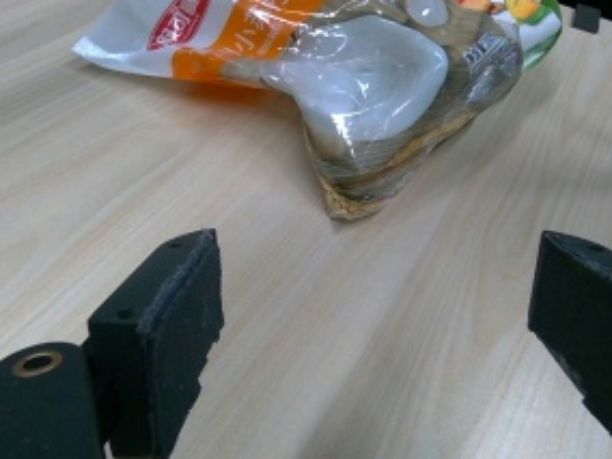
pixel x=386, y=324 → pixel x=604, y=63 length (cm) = 28.1
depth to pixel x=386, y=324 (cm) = 17.5
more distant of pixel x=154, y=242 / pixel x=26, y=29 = pixel x=26, y=29
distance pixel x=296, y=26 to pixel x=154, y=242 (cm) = 13.1
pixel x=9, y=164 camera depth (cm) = 21.5
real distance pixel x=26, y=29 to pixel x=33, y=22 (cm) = 0.8
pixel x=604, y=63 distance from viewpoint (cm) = 32.1
